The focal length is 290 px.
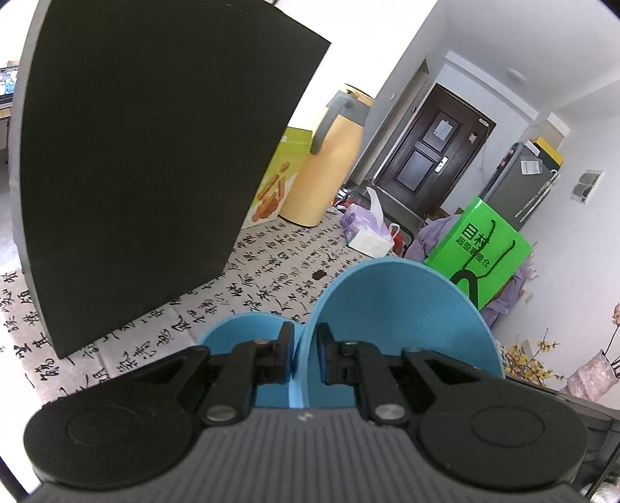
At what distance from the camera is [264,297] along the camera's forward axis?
1.392ft

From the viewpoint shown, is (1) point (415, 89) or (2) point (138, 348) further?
(1) point (415, 89)

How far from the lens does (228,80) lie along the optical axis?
189 mm

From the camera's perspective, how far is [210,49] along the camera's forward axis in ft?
0.51

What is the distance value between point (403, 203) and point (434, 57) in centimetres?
264.0

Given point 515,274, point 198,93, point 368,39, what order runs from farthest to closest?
point 368,39 > point 515,274 > point 198,93

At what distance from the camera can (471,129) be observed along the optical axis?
3976 mm

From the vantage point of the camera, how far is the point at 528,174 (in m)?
2.38

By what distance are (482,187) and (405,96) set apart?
200.1 cm

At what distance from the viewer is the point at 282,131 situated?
0.966 ft

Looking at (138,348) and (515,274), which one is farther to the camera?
(515,274)

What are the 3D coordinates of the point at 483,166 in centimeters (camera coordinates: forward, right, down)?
(405.6, 296.9, -153.7)

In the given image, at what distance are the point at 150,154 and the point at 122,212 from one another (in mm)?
50

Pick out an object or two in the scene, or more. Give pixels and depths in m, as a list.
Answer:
- blue bowl (403, 333): 0.202 m

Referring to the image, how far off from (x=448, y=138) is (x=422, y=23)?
8.521 feet

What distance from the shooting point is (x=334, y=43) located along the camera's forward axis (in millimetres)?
2427

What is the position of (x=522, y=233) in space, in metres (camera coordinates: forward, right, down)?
(2.501, 2.336, -0.254)

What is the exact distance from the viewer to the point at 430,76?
355.0 cm
